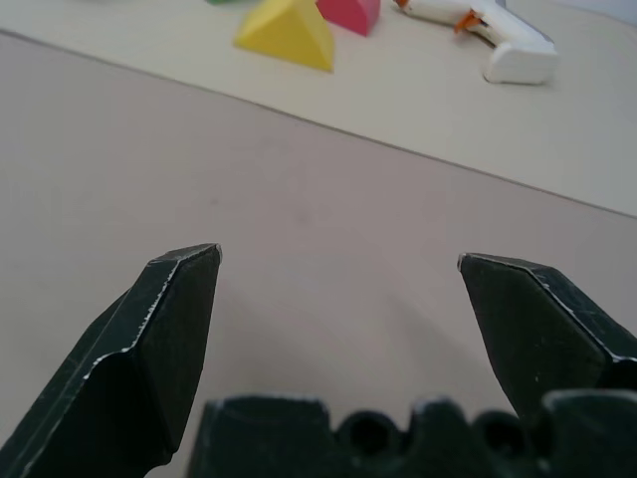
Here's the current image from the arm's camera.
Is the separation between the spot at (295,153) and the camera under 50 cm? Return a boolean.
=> True
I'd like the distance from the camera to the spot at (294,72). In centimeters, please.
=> About 26.2 cm.
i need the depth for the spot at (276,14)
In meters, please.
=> Its depth is about 0.247 m.
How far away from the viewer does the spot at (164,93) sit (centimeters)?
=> About 21.7 cm.
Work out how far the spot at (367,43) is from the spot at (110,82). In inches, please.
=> Somewhere around 7.9 in.
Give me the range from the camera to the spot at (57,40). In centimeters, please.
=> I'd estimate 22.2 cm.
